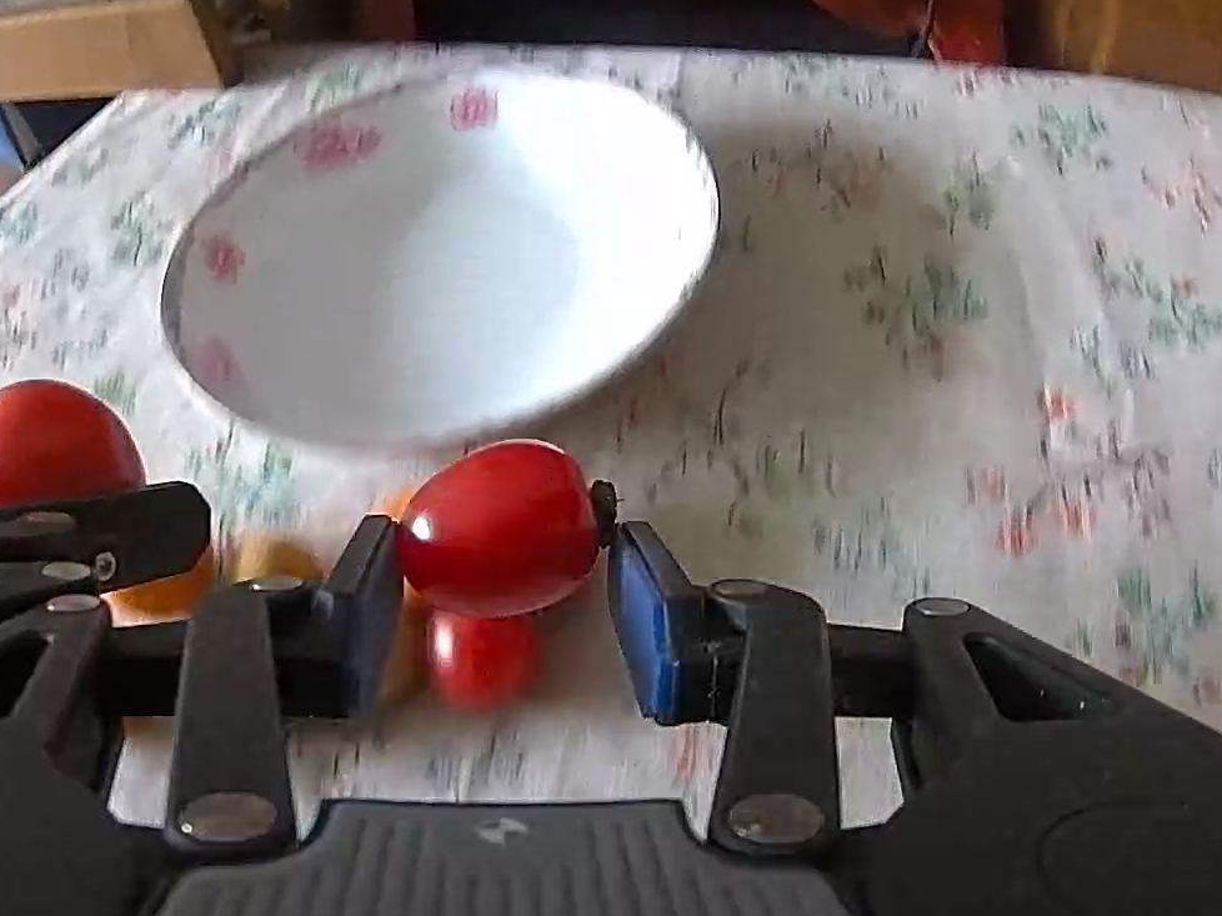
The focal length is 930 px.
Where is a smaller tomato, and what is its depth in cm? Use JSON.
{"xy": [481, 661], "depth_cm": 20.3}
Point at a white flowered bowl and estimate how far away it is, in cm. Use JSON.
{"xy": [440, 261], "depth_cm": 32.4}
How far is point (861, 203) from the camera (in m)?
0.31
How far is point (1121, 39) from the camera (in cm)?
31.0
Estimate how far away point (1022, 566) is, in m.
0.20
